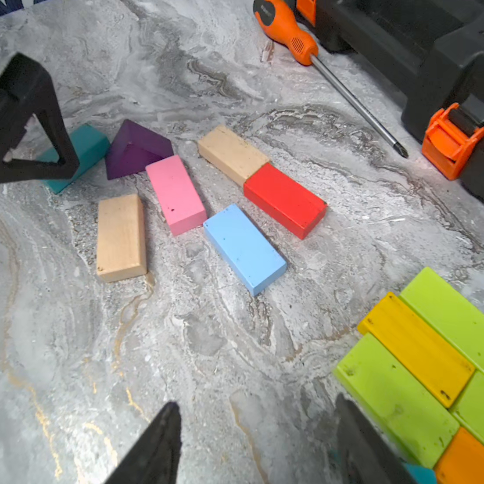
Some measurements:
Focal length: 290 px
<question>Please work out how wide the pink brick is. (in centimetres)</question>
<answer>2.8 cm.</answer>
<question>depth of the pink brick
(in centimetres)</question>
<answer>22.3 cm.</answer>
